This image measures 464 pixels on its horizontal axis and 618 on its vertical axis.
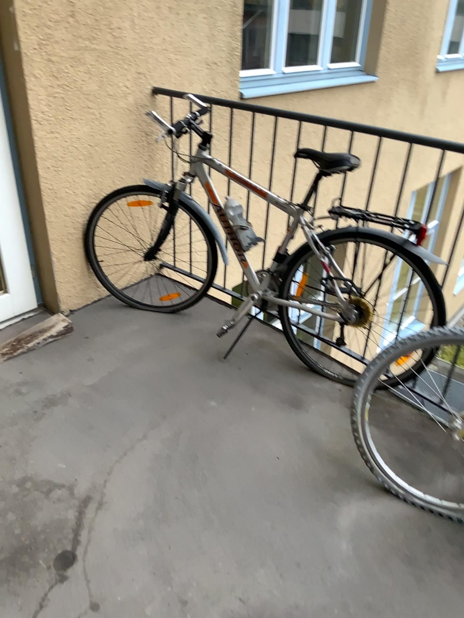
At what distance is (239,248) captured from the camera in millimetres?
2330

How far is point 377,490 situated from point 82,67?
82.8 inches

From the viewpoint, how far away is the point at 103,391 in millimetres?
2111

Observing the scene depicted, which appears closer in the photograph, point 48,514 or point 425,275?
point 48,514

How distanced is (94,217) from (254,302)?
89 centimetres

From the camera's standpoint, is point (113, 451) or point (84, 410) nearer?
point (113, 451)

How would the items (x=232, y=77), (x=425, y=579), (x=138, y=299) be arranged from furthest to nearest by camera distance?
(x=232, y=77) → (x=138, y=299) → (x=425, y=579)

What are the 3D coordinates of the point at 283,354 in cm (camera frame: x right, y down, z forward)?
(24, 24, 238)

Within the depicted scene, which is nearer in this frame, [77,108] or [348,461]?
[348,461]

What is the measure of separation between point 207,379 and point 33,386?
724 millimetres

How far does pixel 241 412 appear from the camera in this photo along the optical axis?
2025mm

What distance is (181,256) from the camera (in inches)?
125

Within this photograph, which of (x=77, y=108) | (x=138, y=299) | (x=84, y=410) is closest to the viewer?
(x=84, y=410)

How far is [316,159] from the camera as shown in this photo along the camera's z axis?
79.8 inches

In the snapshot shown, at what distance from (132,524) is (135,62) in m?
2.05

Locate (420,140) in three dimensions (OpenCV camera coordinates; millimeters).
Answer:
(676, -579, 1830)

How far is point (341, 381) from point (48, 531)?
4.23 ft

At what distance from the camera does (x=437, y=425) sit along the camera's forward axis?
1.93 m

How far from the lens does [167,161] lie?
2865mm

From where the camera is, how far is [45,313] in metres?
2.64

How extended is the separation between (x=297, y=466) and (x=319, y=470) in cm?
8

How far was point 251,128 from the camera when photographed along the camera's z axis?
2.29m

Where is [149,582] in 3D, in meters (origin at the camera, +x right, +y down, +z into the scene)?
(-0.22, 0.77, 1.41)
